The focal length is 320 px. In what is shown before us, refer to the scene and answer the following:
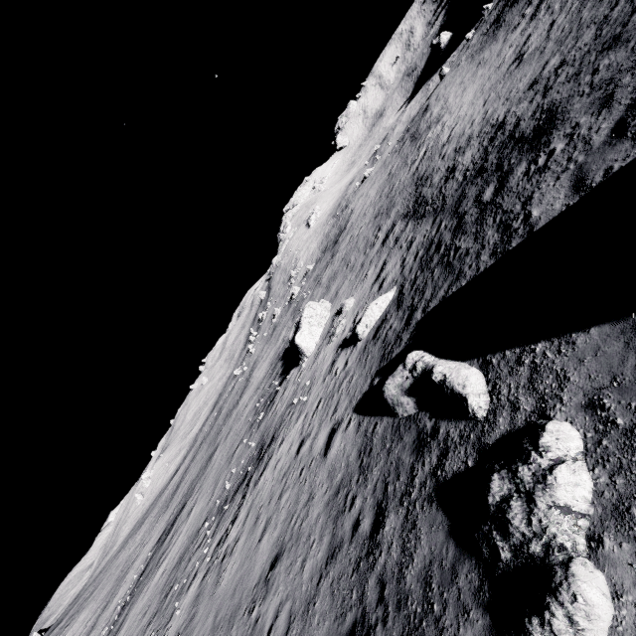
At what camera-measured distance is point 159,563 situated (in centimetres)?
2894

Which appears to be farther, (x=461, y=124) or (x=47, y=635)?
(x=47, y=635)

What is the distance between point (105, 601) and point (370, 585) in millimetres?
56316

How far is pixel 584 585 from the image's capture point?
142 inches

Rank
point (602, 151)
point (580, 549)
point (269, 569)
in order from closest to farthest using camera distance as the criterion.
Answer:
point (580, 549) < point (602, 151) < point (269, 569)

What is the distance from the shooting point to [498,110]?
59.0 feet

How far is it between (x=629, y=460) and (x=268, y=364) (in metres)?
41.8

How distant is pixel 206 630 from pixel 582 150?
69.9ft

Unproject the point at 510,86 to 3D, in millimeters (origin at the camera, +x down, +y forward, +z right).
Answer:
(-13544, 18641, 11272)

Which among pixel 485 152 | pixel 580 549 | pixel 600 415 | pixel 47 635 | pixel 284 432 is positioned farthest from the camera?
pixel 47 635

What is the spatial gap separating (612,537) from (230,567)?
15941 mm

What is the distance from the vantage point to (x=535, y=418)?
5.45 meters

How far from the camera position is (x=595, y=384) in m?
4.84

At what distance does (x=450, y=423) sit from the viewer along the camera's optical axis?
729 centimetres

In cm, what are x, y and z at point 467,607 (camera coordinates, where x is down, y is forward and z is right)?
(437, 479, 225)

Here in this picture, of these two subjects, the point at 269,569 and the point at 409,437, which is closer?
the point at 409,437

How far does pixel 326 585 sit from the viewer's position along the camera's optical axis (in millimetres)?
8211

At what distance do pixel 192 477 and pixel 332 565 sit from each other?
42.2m

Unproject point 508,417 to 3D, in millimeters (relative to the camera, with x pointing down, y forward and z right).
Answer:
(1870, 5953, 3563)

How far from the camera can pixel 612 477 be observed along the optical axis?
403 cm

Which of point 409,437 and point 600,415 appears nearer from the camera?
point 600,415

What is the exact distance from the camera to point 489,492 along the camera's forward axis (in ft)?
17.0

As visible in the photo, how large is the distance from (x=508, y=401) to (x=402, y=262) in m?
12.6
